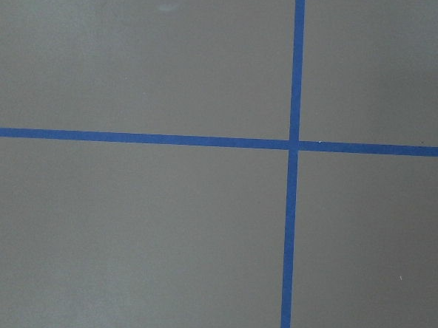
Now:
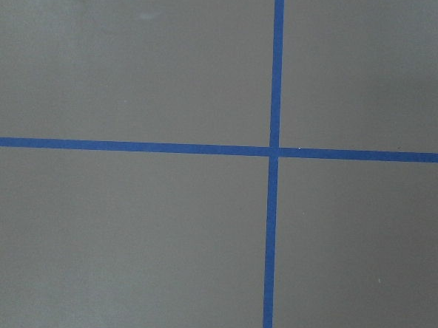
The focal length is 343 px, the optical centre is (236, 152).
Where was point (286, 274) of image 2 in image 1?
[305, 269]
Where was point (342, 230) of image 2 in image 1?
[363, 226]
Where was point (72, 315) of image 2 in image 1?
[90, 306]
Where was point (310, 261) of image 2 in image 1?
[329, 257]
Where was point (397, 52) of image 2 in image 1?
[421, 43]
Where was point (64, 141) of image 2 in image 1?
[83, 133]
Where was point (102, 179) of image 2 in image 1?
[121, 171]
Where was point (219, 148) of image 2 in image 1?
[238, 141]
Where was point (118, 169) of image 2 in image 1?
[137, 162]
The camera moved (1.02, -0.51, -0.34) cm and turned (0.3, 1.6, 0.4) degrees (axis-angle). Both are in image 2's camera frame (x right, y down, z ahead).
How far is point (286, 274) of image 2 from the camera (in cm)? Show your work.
Same point in image 1: (305, 269)
Lens distortion: small
Corrected for the turn = (305, 269) rotated by (-0.3, -1.6, -0.4) degrees = (296, 270)
Parallax in x = 296 - 286 = 10 px
Pixels from centre = 296 - 236 = 60 px
Depth = (focal length * move right - pixels from centre * move ahead) / parallax = (343 * 1.02 - 60 * (-0.34)) / 10 = (349.86 - (-20.4)) / 10 = 370.26 / 10 = 37.0 cm
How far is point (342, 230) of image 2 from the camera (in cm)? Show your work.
Same point in image 1: (363, 226)
Lens distortion: small
Corrected for the turn = (363, 226) rotated by (-0.3, -1.6, -0.4) degrees = (353, 226)
Parallax in x = 353 - 342 = 11 px
Pixels from centre = 353 - 236 = 117 px
Depth = (focal length * move right - pixels from centre * move ahead) / parallax = (343 * 1.02 - 117 * (-0.34)) / 11 = (349.86 - (-39.78)) / 11 = 389.64 / 11 = 35.4 cm
